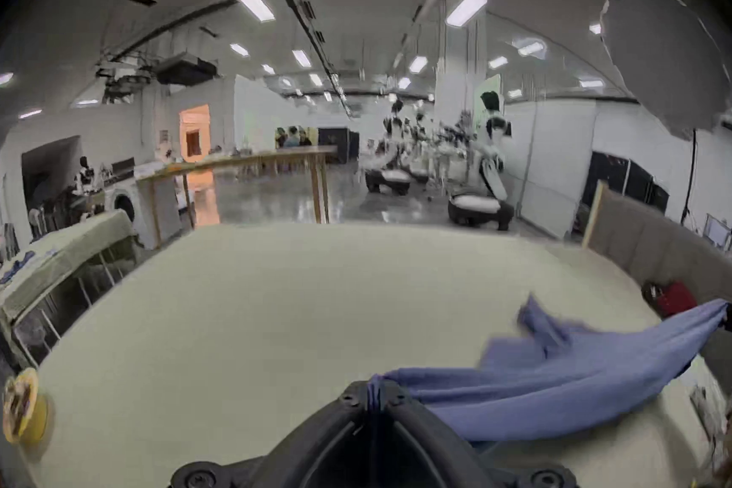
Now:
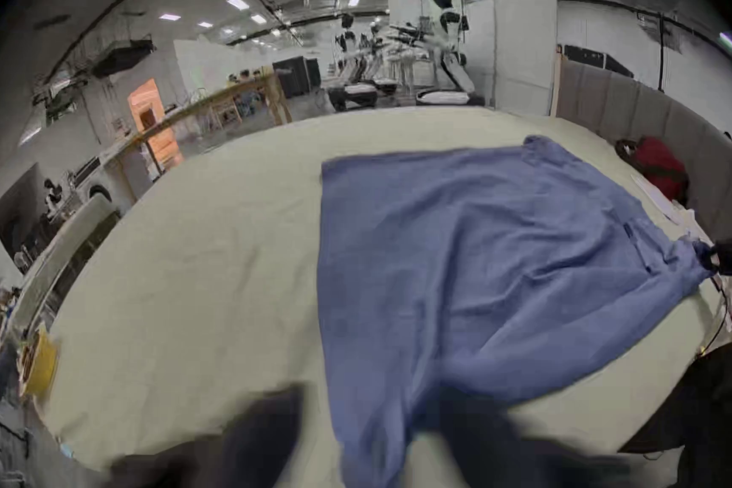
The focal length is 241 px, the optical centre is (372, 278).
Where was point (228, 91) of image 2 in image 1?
[275, 156]
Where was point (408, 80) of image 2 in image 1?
[442, 174]
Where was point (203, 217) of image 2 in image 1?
[228, 355]
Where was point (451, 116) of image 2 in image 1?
[496, 255]
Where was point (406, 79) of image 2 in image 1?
[440, 172]
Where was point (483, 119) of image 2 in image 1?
[527, 263]
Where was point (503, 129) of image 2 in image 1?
[546, 282]
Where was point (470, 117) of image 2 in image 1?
[514, 258]
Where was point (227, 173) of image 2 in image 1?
[258, 284]
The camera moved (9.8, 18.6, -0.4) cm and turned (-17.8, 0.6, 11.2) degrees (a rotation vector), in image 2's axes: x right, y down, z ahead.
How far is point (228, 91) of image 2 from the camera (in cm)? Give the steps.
Match in image 1: (275, 156)
Lens distortion: too large to triangulate
Depth by eye ≈ 113.0 cm
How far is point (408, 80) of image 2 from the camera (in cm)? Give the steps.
Match in image 1: (442, 174)
Lens distortion: too large to triangulate
Depth by eye ≈ 311.8 cm
